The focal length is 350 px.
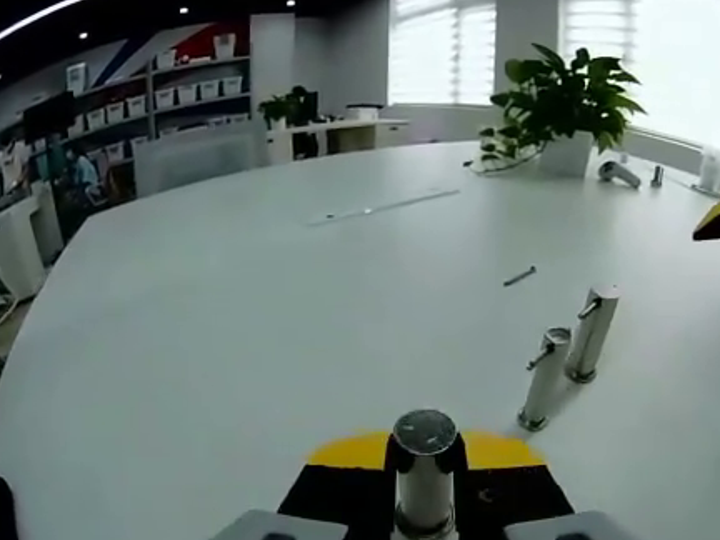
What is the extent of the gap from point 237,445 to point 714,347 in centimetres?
37.4

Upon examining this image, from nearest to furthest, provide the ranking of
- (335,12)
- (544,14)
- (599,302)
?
(599,302) < (544,14) < (335,12)

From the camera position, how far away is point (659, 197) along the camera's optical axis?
648 millimetres

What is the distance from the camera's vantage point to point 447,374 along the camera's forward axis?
0.704 ft

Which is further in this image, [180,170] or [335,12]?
[335,12]

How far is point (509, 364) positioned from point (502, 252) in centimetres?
19.0

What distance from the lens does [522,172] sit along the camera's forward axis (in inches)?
31.94

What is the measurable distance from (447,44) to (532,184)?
3.18m

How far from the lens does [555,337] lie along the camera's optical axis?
5.53 inches

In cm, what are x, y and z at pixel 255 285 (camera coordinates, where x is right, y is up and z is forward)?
(-10.4, -1.5, 34.1)

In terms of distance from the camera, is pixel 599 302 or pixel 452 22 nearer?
pixel 599 302

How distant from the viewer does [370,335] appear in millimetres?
257

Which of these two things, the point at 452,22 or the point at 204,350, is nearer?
the point at 204,350

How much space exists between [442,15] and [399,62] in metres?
0.88

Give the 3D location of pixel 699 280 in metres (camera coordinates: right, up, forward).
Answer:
(0.405, -0.010, 0.277)

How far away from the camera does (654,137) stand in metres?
1.57

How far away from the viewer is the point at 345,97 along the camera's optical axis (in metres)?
4.83

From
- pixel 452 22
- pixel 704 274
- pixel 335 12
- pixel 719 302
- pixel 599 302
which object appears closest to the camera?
pixel 599 302

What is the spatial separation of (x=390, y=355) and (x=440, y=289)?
10.0cm

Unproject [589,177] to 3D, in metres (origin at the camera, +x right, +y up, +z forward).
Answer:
(0.620, 0.264, 0.796)

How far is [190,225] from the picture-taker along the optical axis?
54.4cm

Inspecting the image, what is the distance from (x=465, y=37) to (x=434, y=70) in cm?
56.3

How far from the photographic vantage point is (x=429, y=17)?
3.10 metres
